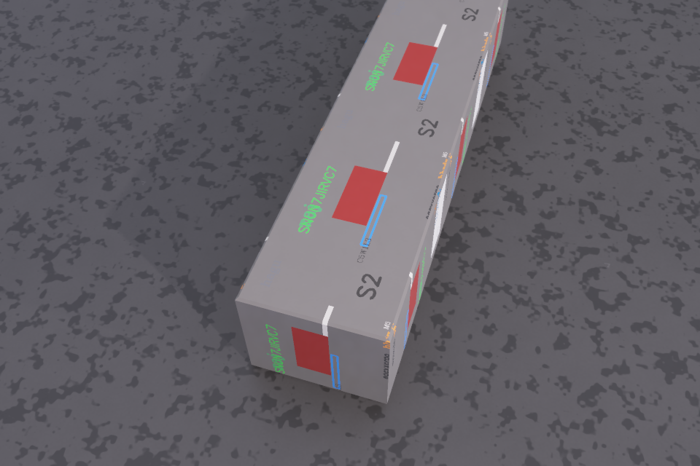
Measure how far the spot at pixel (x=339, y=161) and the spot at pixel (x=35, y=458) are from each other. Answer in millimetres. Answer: 125 millimetres.
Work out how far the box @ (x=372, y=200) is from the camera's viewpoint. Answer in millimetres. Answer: 216 millimetres.
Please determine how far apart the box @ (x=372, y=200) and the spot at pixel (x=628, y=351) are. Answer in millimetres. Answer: 94 millimetres.
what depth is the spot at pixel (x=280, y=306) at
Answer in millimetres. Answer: 193 millimetres.
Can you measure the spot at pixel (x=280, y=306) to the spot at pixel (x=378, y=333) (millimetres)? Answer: 28 millimetres.
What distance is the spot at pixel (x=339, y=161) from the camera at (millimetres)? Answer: 226 millimetres.
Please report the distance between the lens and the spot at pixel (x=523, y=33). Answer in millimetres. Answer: 328 millimetres.
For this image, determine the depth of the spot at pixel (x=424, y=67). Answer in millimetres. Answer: 255 millimetres.
